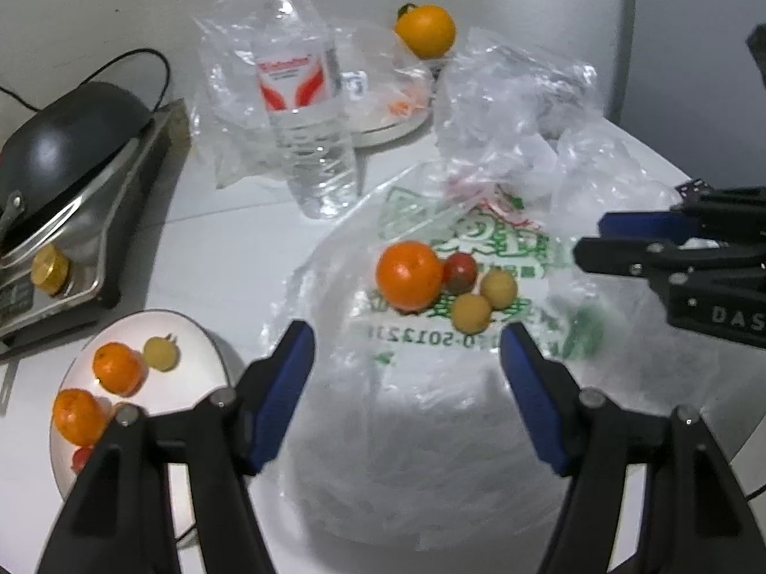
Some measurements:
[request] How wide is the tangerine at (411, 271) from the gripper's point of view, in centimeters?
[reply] The tangerine at (411, 271) measures 4.2 cm across.
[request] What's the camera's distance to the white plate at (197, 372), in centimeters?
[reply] From the viewpoint of this photo, the white plate at (197, 372) is 19.5 cm away.
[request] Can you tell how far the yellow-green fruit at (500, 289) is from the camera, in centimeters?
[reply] In camera coordinates, the yellow-green fruit at (500, 289) has a depth of 21.7 cm.
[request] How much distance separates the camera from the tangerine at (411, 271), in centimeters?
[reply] The tangerine at (411, 271) appears at a camera distance of 21.5 cm.
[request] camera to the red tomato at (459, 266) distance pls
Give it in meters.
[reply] In this image, the depth of the red tomato at (459, 266) is roughly 0.233 m.
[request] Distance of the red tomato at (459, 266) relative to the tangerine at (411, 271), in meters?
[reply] The actual distance between the tangerine at (411, 271) and the red tomato at (459, 266) is close to 0.037 m.
